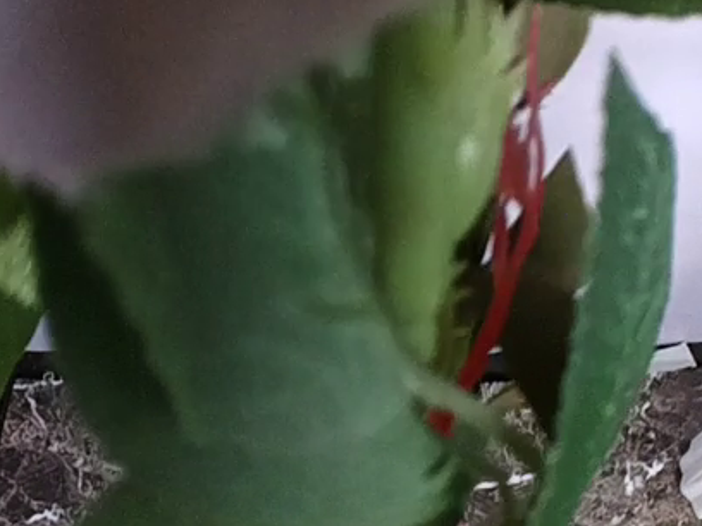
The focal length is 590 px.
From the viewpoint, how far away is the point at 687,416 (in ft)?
1.409

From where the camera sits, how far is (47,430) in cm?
40.7

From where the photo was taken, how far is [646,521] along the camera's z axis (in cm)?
37.4

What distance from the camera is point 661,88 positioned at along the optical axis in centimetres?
27.4

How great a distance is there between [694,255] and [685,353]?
0.137 metres

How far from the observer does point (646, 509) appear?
1.247 feet

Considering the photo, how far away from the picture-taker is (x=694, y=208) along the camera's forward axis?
1.136 feet

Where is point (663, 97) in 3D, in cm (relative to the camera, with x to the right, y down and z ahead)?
(16.7, -9.0, 27.8)

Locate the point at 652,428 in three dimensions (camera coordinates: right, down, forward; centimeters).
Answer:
(24.5, 13.4, 42.4)

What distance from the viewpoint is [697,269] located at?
39.6cm

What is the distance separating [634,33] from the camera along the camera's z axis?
0.250 m

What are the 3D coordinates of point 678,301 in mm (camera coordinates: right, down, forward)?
(265, 31, 427)

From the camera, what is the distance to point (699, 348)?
0.477 meters
